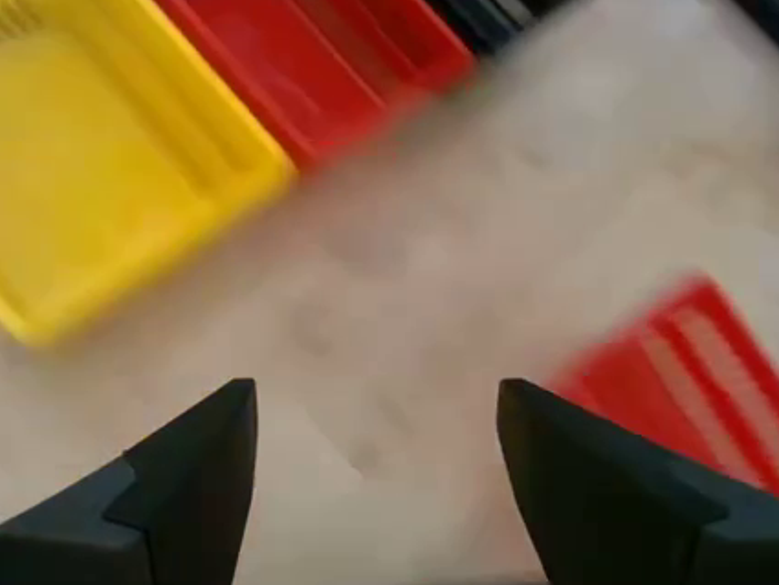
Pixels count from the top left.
Would you be wrong to say the yellow basket at (55, 136) is in neither the centre nor the right of the picture? Answer in JSON. Answer: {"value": "no"}
Sweeping your eyes across from the left edge, would the yellow basket at (55, 136) be seen after or before the midpoint? Answer in JSON. Answer: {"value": "before"}
